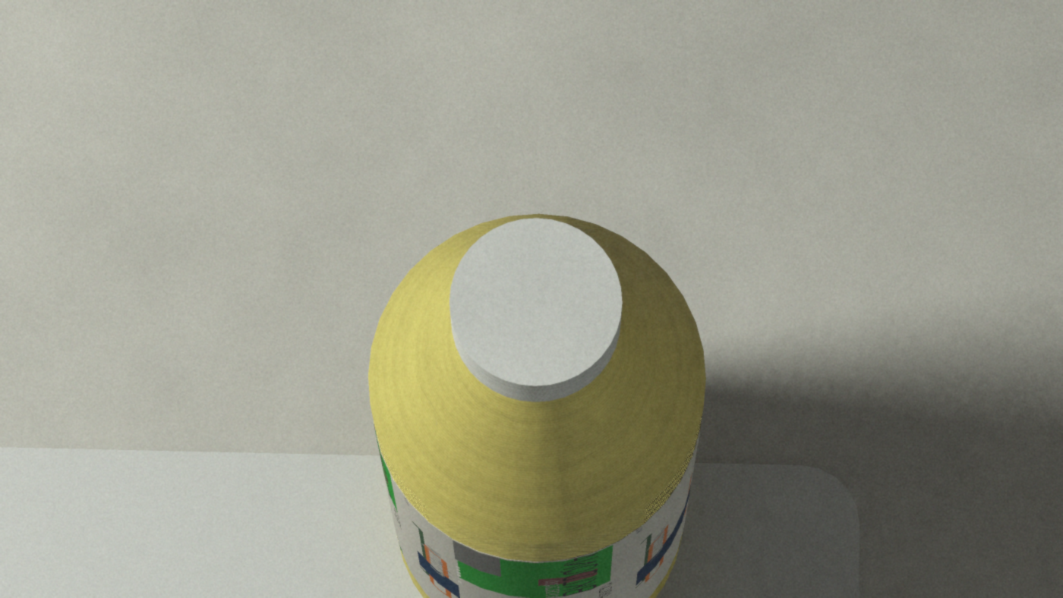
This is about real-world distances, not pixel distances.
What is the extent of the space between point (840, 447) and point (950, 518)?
0.029m

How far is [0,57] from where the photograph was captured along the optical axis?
93.0cm

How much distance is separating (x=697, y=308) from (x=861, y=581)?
0.071m

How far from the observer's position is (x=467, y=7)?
3.057 ft

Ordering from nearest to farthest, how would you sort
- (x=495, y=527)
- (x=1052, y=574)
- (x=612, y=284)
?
(x=612, y=284), (x=495, y=527), (x=1052, y=574)

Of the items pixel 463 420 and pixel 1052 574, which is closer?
pixel 463 420

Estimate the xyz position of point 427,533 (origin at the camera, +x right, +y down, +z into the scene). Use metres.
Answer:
(-0.020, 0.046, 0.799)

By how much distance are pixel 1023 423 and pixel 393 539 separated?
14.1 centimetres

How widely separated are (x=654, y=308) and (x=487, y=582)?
0.278ft

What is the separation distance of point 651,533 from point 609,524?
0.041m

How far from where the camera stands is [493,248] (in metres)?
0.715

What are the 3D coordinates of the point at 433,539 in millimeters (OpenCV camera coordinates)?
(-19, 47, 800)

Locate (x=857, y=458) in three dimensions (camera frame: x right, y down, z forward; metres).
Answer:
(0.072, 0.035, 0.906)

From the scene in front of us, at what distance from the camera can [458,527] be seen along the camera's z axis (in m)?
0.767

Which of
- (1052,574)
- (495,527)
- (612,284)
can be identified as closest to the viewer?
(612,284)

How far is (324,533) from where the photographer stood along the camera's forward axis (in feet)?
2.960

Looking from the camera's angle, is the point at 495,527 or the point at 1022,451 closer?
the point at 495,527

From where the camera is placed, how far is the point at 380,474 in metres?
0.905

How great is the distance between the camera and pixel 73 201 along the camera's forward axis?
0.921m

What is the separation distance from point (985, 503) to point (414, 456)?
0.189 m

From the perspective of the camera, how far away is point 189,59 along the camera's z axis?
0.929 metres

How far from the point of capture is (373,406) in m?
0.768
